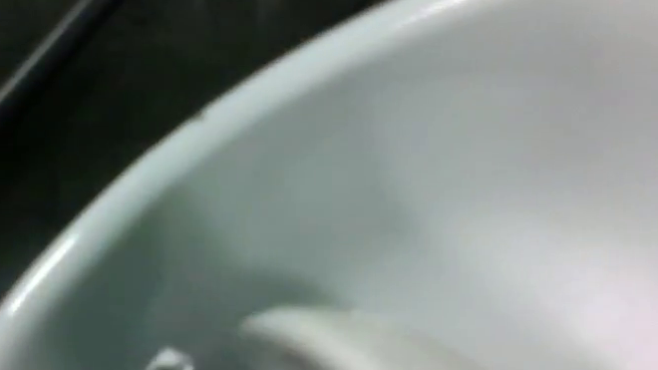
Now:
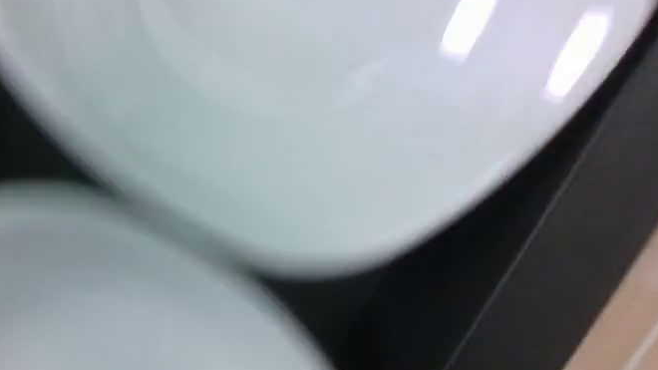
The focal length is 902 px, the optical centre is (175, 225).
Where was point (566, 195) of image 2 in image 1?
out of view
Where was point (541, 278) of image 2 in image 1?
out of view
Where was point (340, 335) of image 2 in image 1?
out of view
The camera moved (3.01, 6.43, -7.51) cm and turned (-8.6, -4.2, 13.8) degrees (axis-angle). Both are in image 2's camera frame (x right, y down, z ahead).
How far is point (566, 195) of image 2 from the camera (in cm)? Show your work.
In image 1: out of view, so can't triangulate
Depth ≈ 19.7 cm
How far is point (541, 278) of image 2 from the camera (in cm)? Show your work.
In image 1: out of view, so can't triangulate
Depth ≈ 20.2 cm
